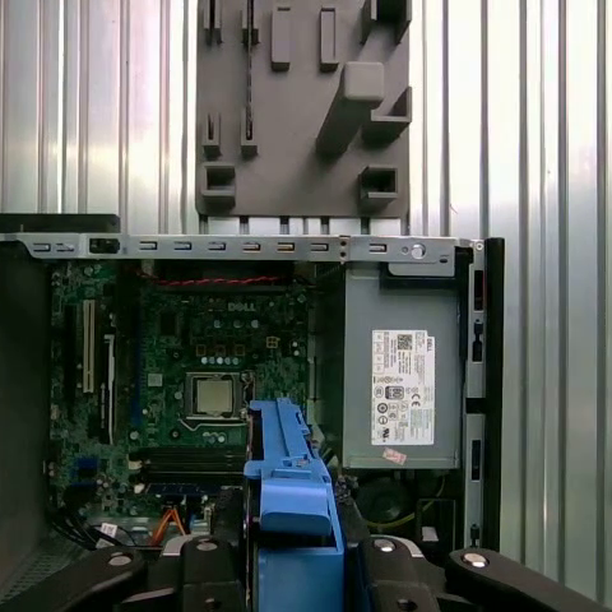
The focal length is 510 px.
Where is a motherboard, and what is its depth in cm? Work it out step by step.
Position in the image: (160, 362)
Endpoints: (51, 390), (306, 394)
Apparent span = sqrt((306 - 51)^2 + (394 - 390)^2) = 255 px
Physical span: about 24.1 cm
Depth = focal length * physical span / apparent span = 510 * 24.1 / 255 = 48.2 cm
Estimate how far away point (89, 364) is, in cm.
46.2
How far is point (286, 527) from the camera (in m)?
0.124
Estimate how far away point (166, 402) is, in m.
0.476
